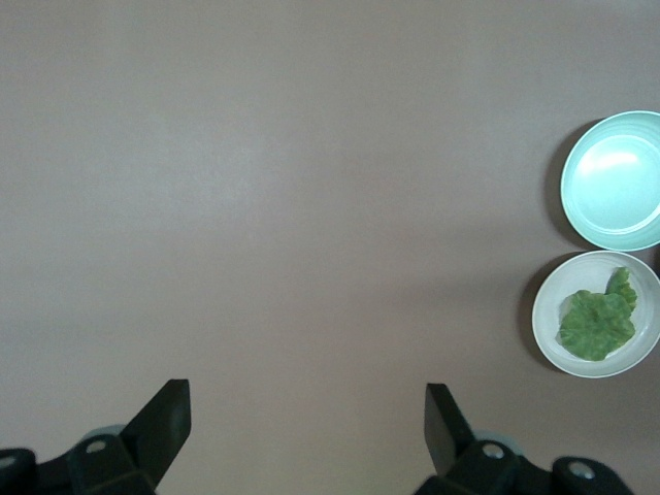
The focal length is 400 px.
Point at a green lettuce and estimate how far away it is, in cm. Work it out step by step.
Pixel: (596, 325)
Edges: (584, 289), (617, 348)
Span in the image = √((617 - 584)² + (348 - 289)²) = 68 px
Physical span ≈ 10.6 cm
Distance from the camera = focal length × physical span / span in the image = 400 × 10.6 / 68 = 62.4 cm
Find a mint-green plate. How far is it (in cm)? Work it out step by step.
Pixel: (611, 177)
Edges: (610, 117), (610, 250)
Span in the image = 250 - 117 = 133 px
Physical span ≈ 18.8 cm
Distance from the camera = focal length × physical span / span in the image = 400 × 18.8 / 133 = 56.5 cm
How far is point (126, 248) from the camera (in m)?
0.618
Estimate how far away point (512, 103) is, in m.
0.577
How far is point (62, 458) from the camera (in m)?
0.111
